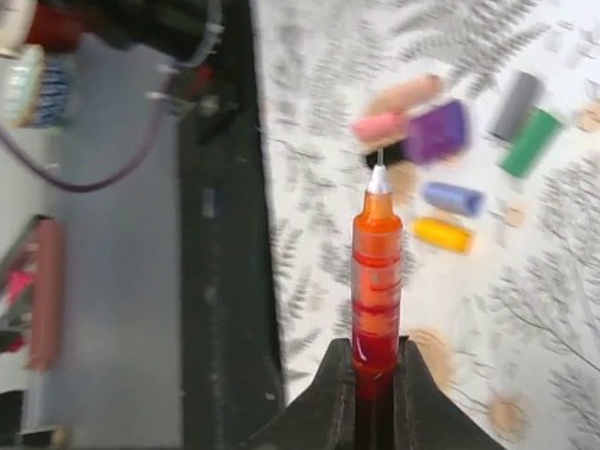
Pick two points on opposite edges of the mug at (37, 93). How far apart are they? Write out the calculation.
True span ≈ 11.3 cm
Edge pixels: (37, 45), (37, 127)
Span in pixels = 127 - 45 = 82 px
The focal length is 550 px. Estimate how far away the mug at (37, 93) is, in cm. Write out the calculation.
Depth = focal length × true span / span in pixels = 550 × 11.3 / 82 = 75.8 cm
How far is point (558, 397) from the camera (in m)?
0.224
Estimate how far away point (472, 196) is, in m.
0.264
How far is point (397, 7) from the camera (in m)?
0.333
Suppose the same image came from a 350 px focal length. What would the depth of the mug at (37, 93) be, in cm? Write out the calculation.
Depth = focal length × true span / span in pixels = 350 × 11.3 / 82 = 48.2 cm
